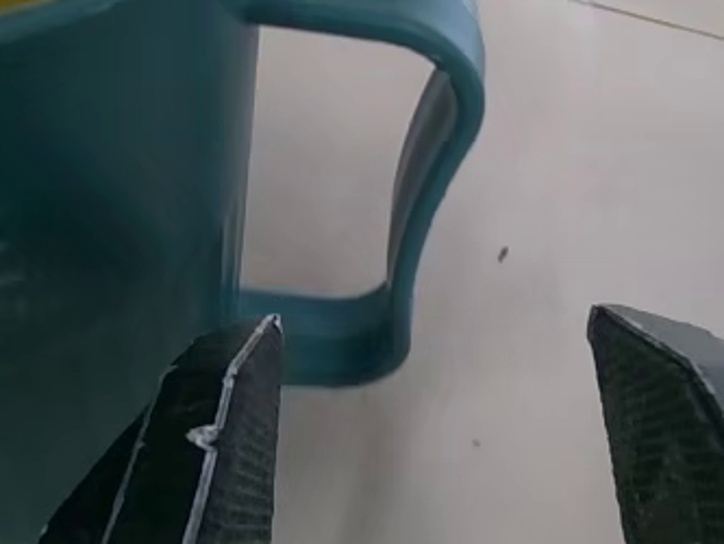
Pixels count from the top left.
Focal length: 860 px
Please tell me the depth of the spot at pixel (588, 31) as seen from the camera. Answer in a sentence.
The spot at pixel (588, 31) sits 10.9 inches from the camera.
how far away is the spot at pixel (696, 351) from the camera in this shot
Answer in a sentence.
The scene depth at the spot at pixel (696, 351) is 3.1 inches.
I'm trying to figure out if the spot at pixel (55, 529) or the spot at pixel (53, 375) is closer to the camera. Which? Answer in a sentence.
Of the spot at pixel (55, 529) and the spot at pixel (53, 375), the camera is closer to the spot at pixel (55, 529).
how far away is the spot at pixel (470, 505) from the camera in this shot
Answer in a sentence.
From where the picture was taken, the spot at pixel (470, 505) is about 5.6 inches away.
If I'm looking through this camera, how far away is the spot at pixel (88, 301)? Answer in a sentence.
The depth of the spot at pixel (88, 301) is 3.3 inches.
